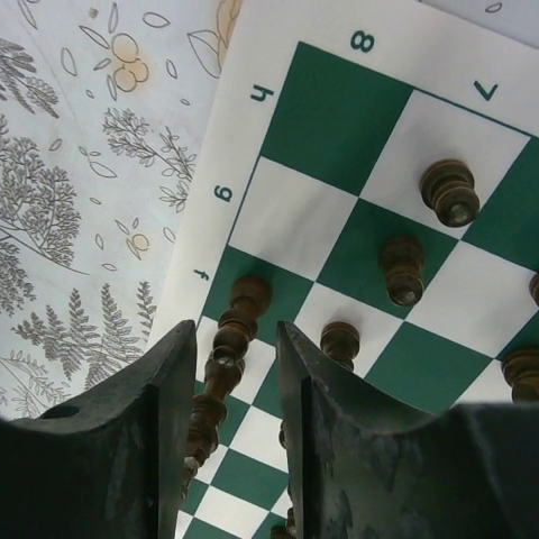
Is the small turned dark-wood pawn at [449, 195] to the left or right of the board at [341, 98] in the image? right
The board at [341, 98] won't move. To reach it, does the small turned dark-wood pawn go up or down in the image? up
